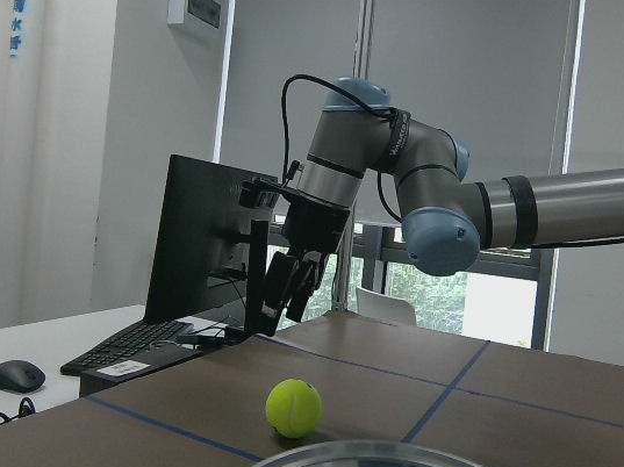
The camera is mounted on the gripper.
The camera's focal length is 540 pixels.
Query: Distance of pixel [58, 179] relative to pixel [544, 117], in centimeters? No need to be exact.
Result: 211 centimeters.
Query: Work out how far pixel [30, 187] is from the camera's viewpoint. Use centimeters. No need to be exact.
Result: 238 centimeters.
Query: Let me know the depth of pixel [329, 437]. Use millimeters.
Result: 671 millimeters.
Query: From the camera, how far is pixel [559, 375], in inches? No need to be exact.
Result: 40 inches.
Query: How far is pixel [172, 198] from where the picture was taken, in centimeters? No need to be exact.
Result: 98 centimeters.
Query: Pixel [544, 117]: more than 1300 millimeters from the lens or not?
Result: Yes.
